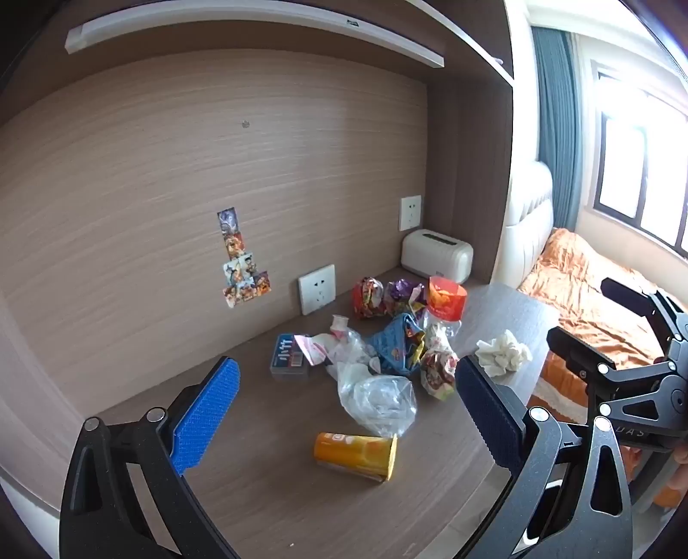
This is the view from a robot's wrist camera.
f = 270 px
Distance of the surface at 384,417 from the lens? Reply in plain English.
Approximately 29.5 centimetres.

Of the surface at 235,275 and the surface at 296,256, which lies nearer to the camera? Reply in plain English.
The surface at 235,275 is in front.

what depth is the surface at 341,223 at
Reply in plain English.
50.8 centimetres, roughly.

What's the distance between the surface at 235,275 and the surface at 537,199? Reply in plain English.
They're about 144.2 centimetres apart.

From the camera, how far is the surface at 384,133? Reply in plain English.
Roughly 48.6 centimetres.

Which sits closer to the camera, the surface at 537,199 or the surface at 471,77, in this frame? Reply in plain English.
The surface at 471,77 is closer to the camera.

